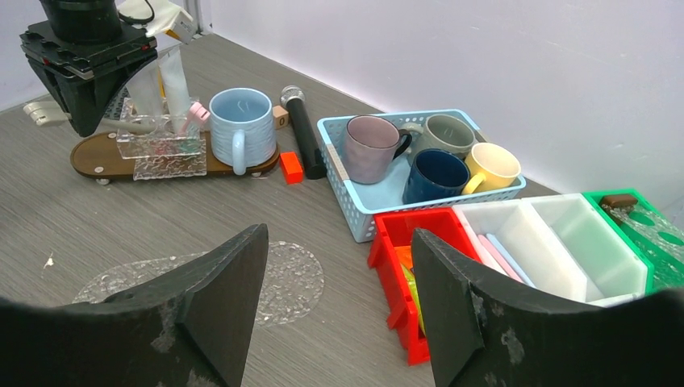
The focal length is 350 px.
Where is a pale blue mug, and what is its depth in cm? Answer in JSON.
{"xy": [240, 106], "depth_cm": 56.3}
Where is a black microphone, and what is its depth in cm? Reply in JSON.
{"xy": [290, 96], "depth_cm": 68.0}
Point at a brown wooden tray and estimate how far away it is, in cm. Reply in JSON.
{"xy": [98, 163], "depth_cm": 51.1}
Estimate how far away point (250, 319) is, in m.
0.127
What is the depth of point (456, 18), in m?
0.622
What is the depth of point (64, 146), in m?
0.556
